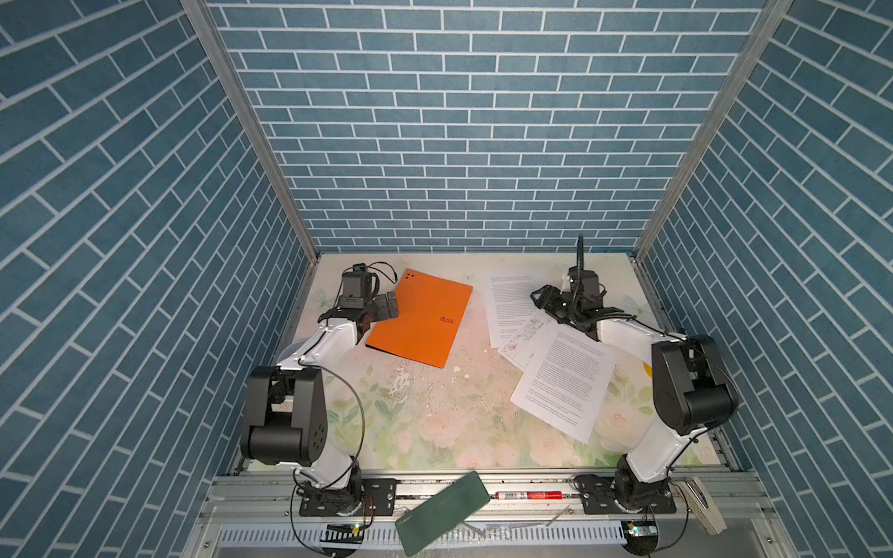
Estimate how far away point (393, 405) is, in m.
0.888
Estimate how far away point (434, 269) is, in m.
1.189
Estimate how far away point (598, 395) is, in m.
0.908
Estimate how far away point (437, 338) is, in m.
1.010
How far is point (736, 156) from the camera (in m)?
0.838
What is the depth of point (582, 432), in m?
0.851
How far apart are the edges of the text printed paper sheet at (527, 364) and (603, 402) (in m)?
0.216
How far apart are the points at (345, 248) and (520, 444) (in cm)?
89.3
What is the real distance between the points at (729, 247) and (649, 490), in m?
0.615
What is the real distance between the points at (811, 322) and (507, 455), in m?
0.674
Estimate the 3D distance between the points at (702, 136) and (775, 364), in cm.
60.3
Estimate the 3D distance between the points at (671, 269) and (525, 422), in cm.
69.4
